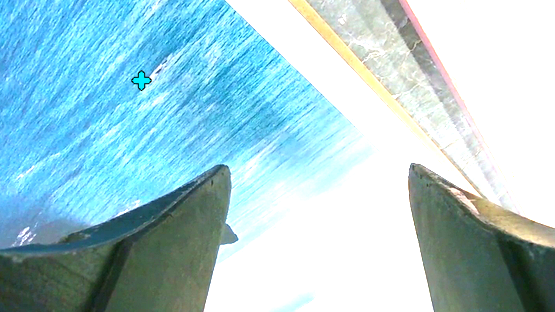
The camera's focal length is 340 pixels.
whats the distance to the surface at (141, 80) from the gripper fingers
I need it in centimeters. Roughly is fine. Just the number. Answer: 8
